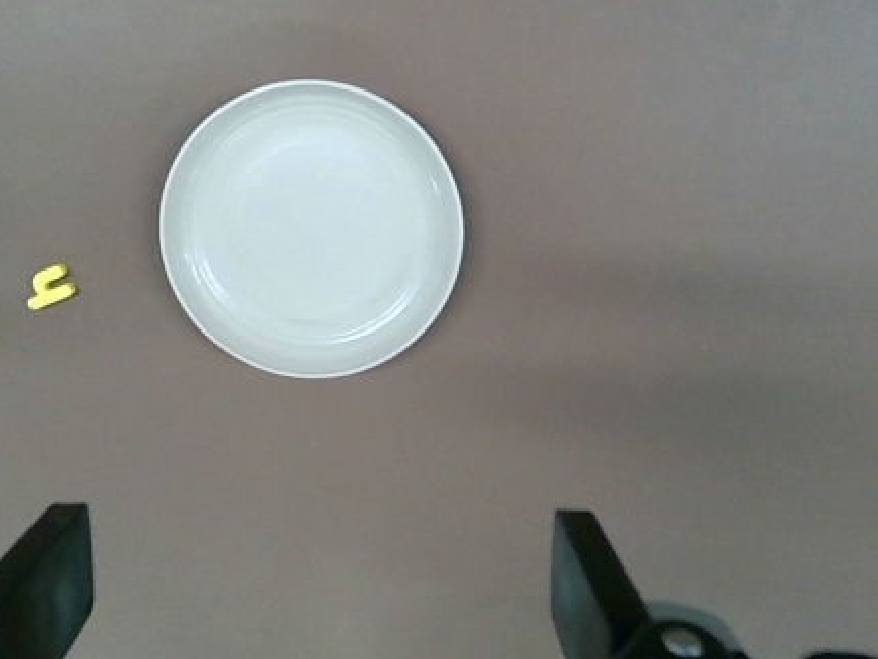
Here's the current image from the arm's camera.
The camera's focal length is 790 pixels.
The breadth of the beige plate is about 0.200m.
